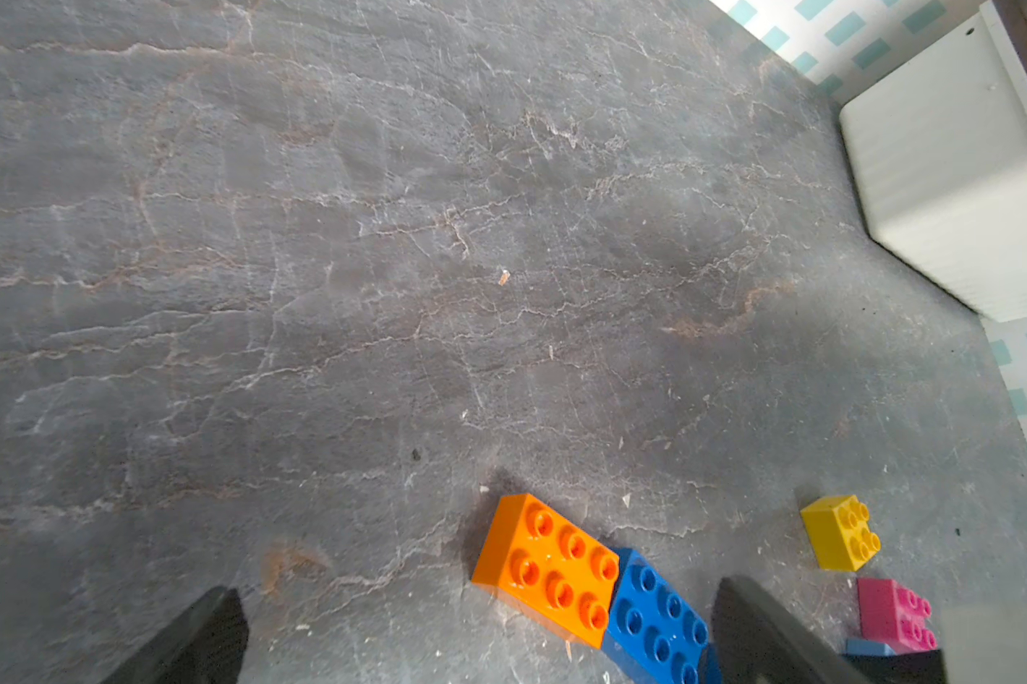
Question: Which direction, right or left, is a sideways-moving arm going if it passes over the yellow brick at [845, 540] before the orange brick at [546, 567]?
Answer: left

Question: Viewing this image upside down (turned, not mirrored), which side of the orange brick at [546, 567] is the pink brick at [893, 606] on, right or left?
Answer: left

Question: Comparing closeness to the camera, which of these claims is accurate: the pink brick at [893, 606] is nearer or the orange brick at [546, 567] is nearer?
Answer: the orange brick is nearer

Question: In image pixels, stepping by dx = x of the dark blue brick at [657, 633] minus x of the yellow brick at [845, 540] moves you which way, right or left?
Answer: left

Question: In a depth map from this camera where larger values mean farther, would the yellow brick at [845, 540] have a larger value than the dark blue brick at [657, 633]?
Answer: yes

